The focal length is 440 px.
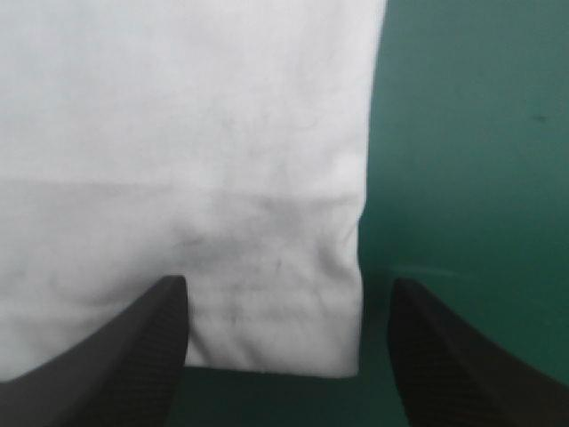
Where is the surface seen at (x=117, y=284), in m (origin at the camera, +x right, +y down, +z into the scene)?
(-0.043, 0.024, 0.115)

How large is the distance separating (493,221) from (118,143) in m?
0.10

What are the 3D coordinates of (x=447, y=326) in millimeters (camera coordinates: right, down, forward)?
(34, 28, 92)

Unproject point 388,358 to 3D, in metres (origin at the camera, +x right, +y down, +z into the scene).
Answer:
(0.031, 0.049, 0.131)

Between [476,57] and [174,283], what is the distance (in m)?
0.09

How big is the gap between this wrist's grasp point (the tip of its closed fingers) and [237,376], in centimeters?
2.6

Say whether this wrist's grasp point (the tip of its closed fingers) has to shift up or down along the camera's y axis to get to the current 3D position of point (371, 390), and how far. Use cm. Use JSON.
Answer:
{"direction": "down", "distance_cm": 2.8}

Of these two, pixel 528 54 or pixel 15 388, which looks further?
pixel 528 54

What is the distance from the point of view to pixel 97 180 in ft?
0.35

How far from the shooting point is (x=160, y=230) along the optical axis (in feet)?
0.37

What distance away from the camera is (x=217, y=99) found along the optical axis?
105mm

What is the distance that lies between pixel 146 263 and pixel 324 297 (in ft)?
0.16

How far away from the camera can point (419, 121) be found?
110 mm

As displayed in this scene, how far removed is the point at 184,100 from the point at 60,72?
27 millimetres

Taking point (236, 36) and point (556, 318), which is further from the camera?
point (556, 318)

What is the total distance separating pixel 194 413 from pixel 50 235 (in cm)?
6.5

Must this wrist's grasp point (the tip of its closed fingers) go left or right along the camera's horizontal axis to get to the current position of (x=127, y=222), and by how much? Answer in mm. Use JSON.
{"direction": "left", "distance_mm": 41}

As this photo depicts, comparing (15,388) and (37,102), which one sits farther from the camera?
(37,102)

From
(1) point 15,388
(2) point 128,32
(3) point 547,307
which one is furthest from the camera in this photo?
(3) point 547,307

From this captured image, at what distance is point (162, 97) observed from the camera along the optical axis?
0.10 metres

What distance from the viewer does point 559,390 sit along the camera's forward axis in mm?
70

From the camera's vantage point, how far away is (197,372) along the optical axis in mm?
126

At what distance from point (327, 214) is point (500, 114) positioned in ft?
0.17

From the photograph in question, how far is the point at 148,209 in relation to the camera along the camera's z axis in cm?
11.1

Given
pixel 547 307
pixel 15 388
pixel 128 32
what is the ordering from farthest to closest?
pixel 547 307 → pixel 128 32 → pixel 15 388

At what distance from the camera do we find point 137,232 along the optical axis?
0.368 feet

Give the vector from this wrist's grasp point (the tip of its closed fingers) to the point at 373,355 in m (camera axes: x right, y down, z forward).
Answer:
(0.025, 0.016, 0.008)
